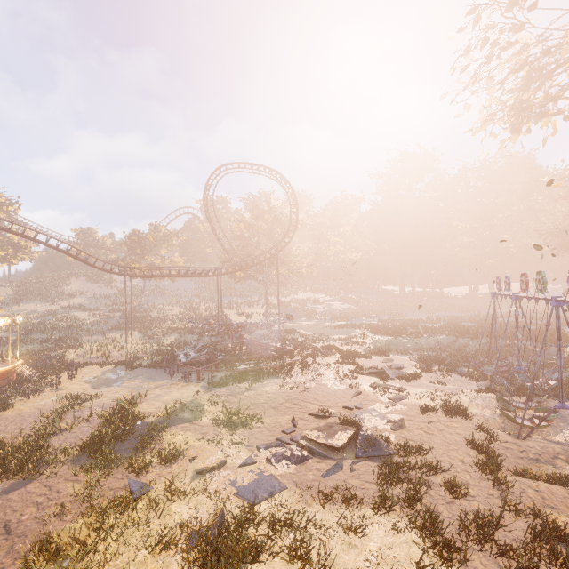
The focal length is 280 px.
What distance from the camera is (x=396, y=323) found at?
45656 mm

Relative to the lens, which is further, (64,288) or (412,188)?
(412,188)

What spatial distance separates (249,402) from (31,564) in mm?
10755

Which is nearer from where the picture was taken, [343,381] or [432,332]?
[343,381]

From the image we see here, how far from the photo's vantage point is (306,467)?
1089 centimetres

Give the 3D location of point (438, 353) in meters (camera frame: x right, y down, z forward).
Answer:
(15.49, 6.92, 28.58)

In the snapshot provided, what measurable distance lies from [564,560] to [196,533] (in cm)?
904

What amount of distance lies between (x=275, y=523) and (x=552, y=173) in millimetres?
100090

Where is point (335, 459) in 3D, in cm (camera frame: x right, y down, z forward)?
(204, 697, 1135)

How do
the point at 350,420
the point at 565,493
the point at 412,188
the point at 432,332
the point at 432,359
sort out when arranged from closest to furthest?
the point at 565,493 < the point at 350,420 < the point at 432,359 < the point at 432,332 < the point at 412,188

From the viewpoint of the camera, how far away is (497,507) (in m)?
8.68

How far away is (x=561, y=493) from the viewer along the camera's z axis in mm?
9250

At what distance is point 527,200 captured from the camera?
257 feet

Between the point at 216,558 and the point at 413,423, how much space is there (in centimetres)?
1082

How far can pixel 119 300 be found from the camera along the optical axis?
185 feet

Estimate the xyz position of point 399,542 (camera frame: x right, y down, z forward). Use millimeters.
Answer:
(3064, 6872, 7570)

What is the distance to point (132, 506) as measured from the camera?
8.55 meters

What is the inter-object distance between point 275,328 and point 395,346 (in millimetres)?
19075

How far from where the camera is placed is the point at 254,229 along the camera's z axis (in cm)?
4622

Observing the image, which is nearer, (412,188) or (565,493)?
(565,493)

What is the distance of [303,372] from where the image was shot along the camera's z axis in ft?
72.1

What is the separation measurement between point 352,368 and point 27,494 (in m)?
19.9

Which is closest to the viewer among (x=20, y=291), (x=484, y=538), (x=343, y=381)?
(x=484, y=538)
